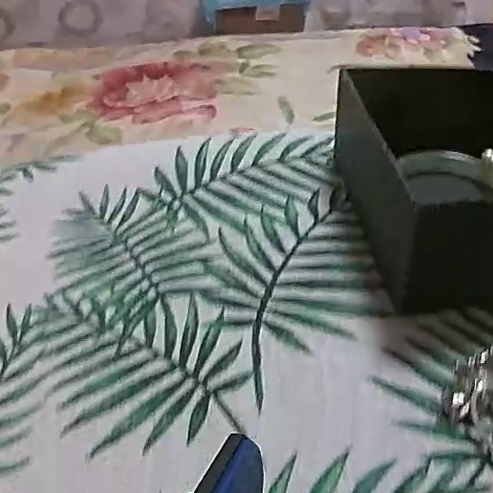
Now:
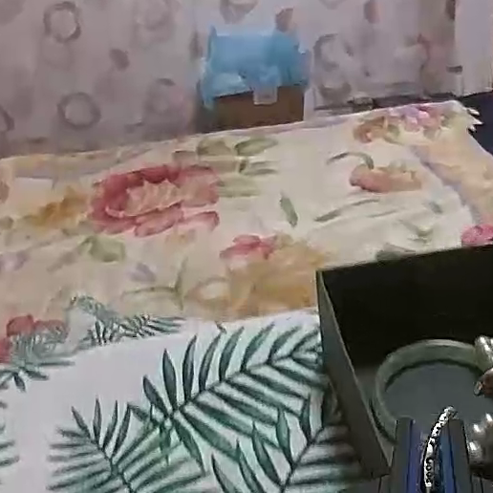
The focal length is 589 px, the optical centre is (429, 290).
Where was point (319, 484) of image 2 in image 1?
[325, 255]
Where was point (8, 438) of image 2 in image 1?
[9, 218]
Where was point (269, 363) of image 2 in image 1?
[282, 161]
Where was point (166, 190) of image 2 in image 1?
[165, 85]
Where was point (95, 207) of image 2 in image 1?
[93, 97]
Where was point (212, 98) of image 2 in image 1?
[214, 11]
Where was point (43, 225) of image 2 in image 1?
[41, 112]
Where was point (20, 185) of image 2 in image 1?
[19, 75]
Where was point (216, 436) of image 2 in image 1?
[224, 214]
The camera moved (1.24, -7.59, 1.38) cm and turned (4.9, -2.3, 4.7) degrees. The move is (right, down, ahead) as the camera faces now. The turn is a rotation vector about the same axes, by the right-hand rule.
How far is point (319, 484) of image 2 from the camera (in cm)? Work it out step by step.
Match in image 1: (325, 255)
Lens distortion: too large to triangulate
Depth ≈ 24.8 cm
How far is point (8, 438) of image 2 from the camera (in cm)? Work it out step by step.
Match in image 1: (9, 218)
Lens distortion: too large to triangulate
Depth ≈ 24.5 cm
